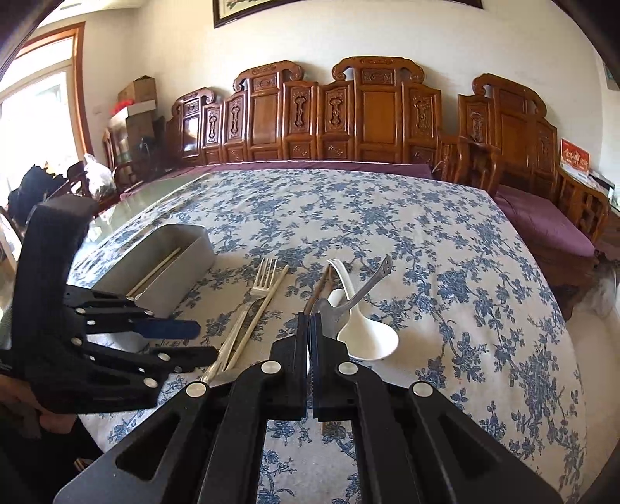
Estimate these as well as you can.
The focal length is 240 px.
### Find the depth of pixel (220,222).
46.2 cm

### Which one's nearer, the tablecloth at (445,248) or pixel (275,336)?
pixel (275,336)

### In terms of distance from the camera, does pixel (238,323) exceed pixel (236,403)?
yes

